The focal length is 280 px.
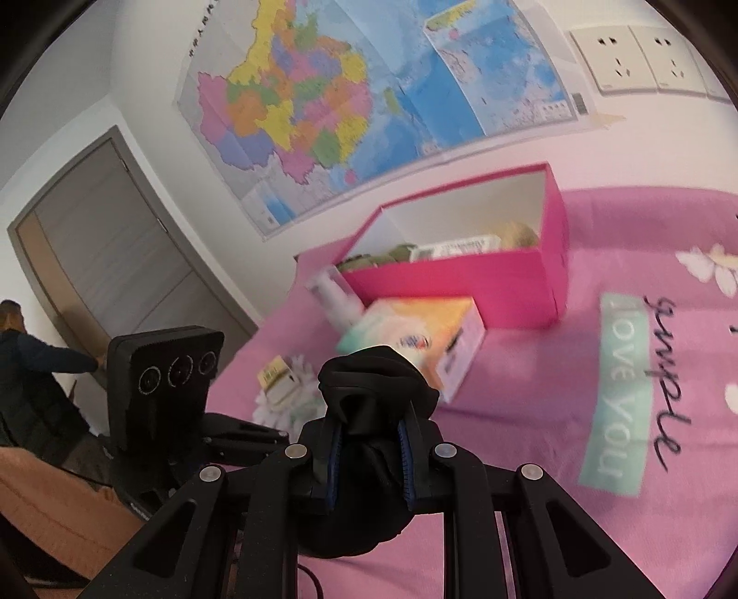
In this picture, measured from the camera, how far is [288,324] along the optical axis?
0.558m

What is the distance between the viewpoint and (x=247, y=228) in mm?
898

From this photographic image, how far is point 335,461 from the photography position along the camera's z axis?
0.077 meters

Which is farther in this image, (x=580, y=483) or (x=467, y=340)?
(x=467, y=340)

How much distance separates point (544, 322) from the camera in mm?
222

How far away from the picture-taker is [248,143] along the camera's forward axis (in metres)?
0.561

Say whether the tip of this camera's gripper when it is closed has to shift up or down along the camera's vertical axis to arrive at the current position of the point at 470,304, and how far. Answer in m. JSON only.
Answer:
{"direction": "up", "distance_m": 0.052}

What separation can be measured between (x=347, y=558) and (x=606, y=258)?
0.383 meters

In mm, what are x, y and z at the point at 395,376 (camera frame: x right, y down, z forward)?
(10, 21, 109)

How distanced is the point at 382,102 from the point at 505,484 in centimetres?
46.4

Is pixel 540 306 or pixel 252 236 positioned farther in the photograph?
pixel 252 236

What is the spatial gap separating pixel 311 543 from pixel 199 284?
1.613 m

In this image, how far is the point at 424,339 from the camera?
22.8 centimetres

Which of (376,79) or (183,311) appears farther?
(183,311)

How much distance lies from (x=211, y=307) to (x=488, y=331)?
1.530m

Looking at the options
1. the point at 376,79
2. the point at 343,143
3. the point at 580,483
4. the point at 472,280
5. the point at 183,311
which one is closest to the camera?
the point at 580,483

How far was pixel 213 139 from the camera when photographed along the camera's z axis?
0.619m

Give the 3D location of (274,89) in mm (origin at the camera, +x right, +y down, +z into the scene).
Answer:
(-192, -460, 397)

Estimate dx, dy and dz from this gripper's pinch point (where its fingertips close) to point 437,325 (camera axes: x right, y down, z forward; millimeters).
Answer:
(55, -33, 105)

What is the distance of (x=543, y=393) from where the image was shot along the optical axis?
0.185 metres

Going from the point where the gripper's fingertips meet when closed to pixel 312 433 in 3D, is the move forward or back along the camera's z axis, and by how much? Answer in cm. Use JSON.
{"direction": "back", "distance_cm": 3.7}

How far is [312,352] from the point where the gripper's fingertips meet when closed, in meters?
0.305

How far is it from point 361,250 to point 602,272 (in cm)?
32.6

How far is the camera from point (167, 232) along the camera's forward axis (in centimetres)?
121.1

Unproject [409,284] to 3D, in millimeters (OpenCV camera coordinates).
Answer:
(38, -38, 281)

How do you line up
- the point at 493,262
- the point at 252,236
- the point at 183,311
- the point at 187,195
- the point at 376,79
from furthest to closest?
the point at 183,311
the point at 187,195
the point at 252,236
the point at 376,79
the point at 493,262

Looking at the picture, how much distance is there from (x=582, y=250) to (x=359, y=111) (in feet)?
1.261
